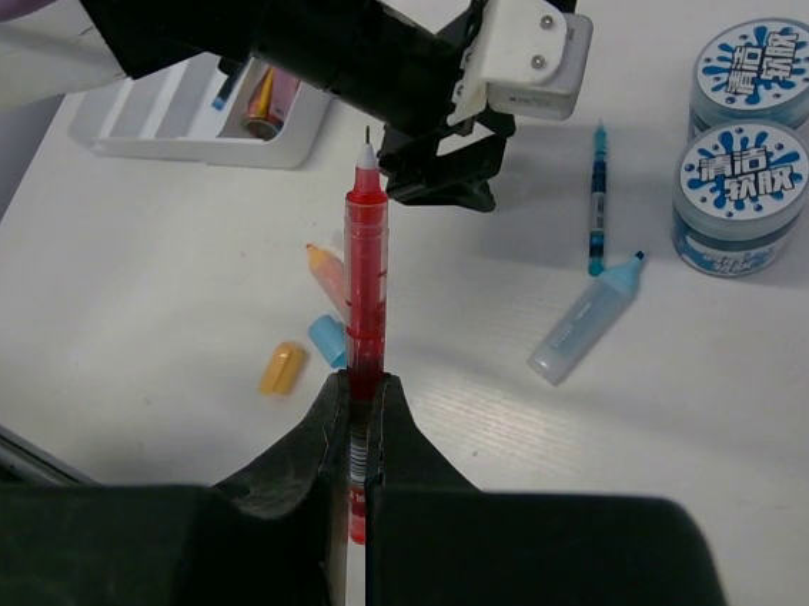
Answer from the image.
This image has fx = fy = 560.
The pale blue tube at [611, 291] width? Answer: 2.6 cm
Who is nearer to the camera, the pale blue tube at [611, 291] or the red pen at [367, 201]? Answer: the red pen
What's the real length of the pale blue tube at [611, 291], longest dimension? Answer: 10.2 cm
What's the range from the camera to the blue pen at [598, 180]? Answer: 38.8 cm
